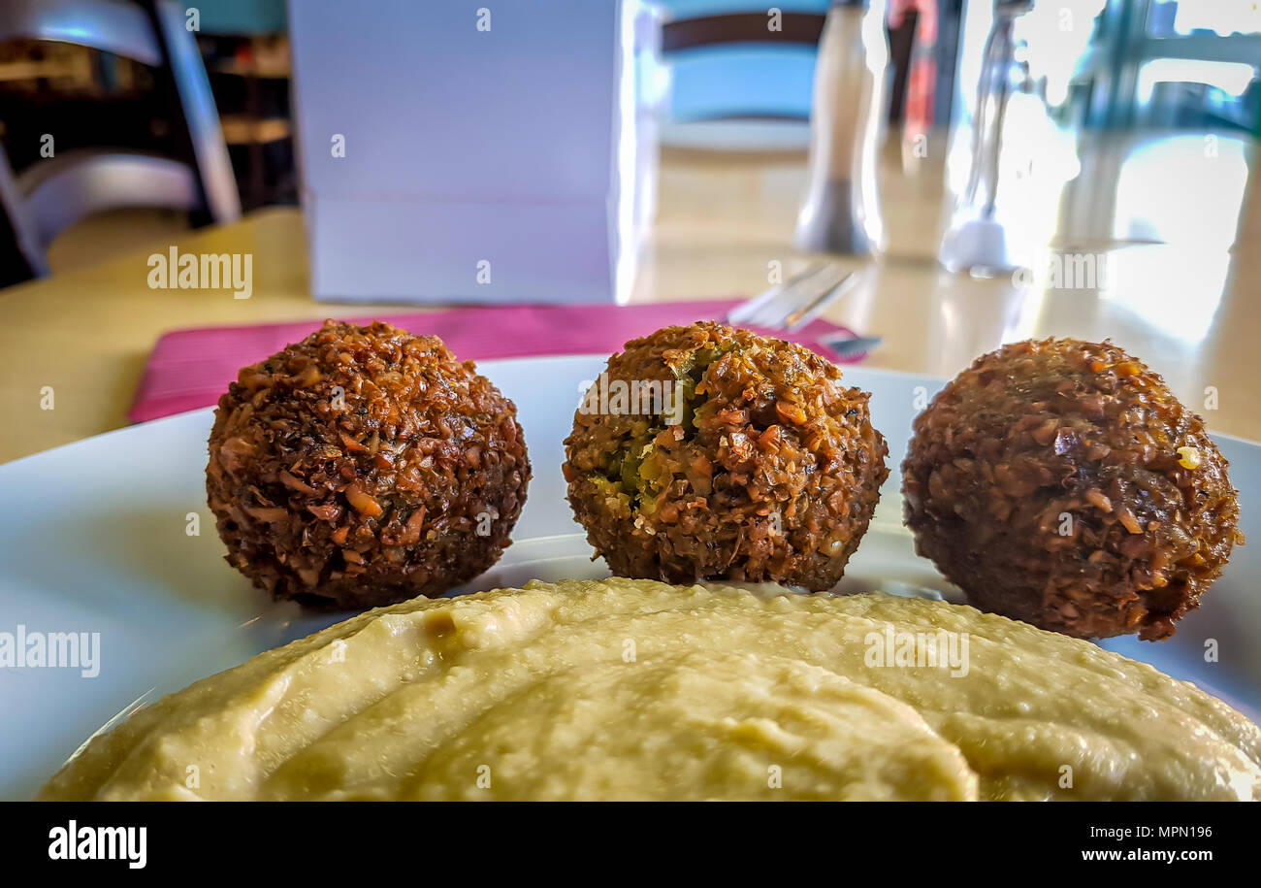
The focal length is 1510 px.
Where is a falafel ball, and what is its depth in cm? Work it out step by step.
Pixel: (1071, 491)
Opposite edges: (917, 417), (1222, 564)
Span in pixels = √((1222 - 917)² + (564 - 417)²) = 339 px
Actual span ≈ 4.8 cm
Distance from the camera = focal length · actual span / span in pixels = 1510 · 4.8 / 339 = 21.4 cm
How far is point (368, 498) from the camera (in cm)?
21.5
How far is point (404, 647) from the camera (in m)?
0.201
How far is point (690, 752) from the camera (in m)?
0.185
